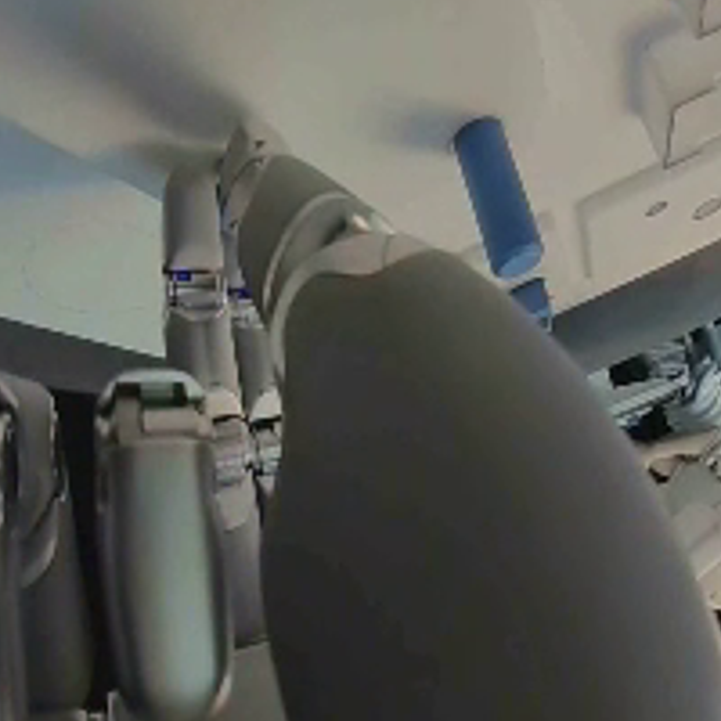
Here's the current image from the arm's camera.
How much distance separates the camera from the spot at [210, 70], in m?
The camera is separated from the spot at [210, 70] by 0.106 m.
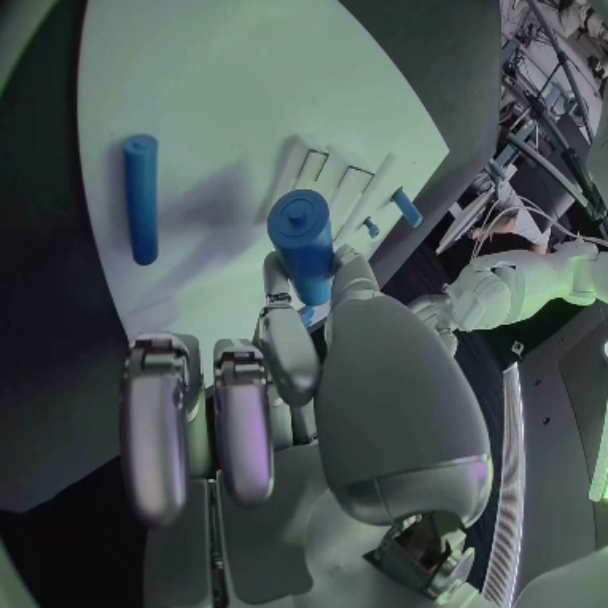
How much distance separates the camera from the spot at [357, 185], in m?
The camera is separated from the spot at [357, 185] by 0.160 m.
